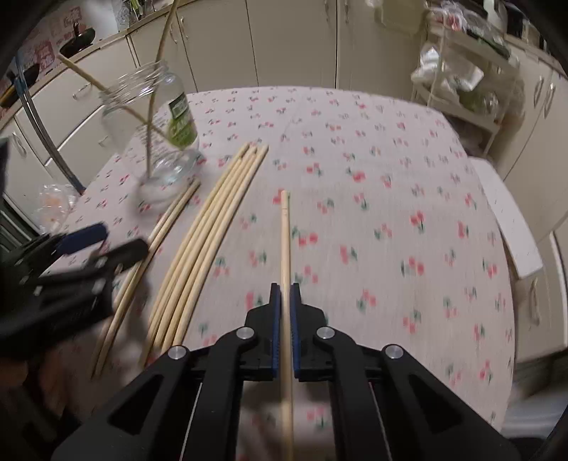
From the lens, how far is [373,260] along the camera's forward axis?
13.9 centimetres

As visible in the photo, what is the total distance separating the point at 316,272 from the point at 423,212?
106 mm

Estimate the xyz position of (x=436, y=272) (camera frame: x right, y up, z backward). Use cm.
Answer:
(10.8, -2.5, -12.8)

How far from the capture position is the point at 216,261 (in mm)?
148

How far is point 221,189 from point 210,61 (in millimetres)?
1077

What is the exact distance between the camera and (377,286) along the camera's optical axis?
0.13m

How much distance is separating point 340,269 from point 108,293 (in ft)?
0.46

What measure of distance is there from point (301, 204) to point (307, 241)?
3.4 cm

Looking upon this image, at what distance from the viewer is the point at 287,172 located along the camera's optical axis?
0.621 ft

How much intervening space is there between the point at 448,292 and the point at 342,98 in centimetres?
28.6

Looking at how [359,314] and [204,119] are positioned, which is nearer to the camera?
[359,314]

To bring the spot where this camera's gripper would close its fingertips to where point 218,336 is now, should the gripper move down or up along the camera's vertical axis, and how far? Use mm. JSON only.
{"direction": "down", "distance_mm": 24}

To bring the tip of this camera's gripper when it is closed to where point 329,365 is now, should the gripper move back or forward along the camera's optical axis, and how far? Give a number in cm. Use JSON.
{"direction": "back", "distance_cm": 6.3}

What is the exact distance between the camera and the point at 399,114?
9.43 inches

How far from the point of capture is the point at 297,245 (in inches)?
5.93

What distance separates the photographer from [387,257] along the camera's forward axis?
0.14 m

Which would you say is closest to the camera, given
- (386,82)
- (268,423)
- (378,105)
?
(268,423)

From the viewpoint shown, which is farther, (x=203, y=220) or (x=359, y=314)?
(x=203, y=220)

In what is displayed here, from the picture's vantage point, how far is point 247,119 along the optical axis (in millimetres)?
250

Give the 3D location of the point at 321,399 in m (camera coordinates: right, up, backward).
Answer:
(0.019, -0.089, -0.095)

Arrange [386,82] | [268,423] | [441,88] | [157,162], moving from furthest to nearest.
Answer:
[386,82] > [441,88] > [157,162] > [268,423]

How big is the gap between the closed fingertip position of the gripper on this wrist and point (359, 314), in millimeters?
45

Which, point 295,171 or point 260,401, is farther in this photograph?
point 295,171

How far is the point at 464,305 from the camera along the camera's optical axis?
11.1cm

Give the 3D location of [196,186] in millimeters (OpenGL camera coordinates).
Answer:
(-85, 49, -191)

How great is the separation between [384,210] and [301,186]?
0.07m

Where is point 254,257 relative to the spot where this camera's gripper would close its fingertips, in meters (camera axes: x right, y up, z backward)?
(-0.023, 0.023, -0.019)
